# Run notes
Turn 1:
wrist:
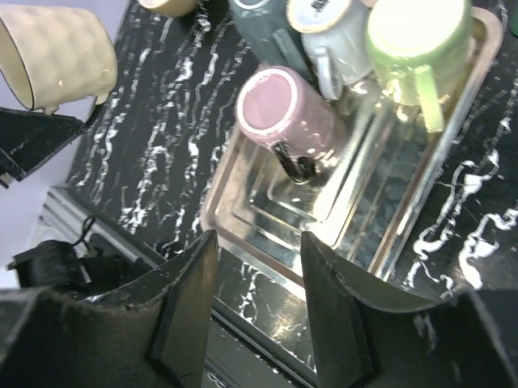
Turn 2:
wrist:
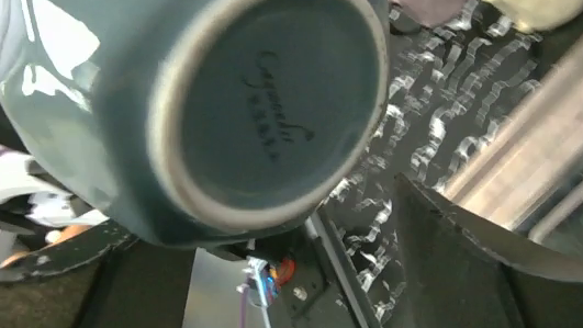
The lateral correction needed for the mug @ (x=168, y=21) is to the left.
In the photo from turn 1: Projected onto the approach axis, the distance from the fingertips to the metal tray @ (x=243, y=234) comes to 15.5 centimeters.
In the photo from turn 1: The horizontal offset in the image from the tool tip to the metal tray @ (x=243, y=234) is 2.3 centimeters left.
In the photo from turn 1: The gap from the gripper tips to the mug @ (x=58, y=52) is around 26.2 centimeters.
